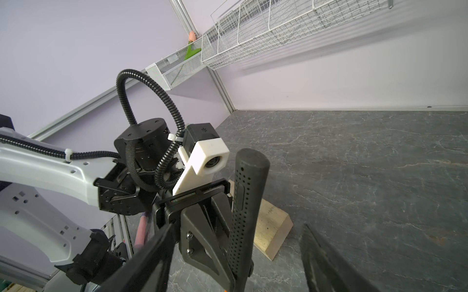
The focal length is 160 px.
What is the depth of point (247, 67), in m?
0.749
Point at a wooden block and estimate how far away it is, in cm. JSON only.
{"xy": [270, 222], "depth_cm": 32.8}
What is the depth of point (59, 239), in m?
0.341
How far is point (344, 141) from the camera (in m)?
0.442
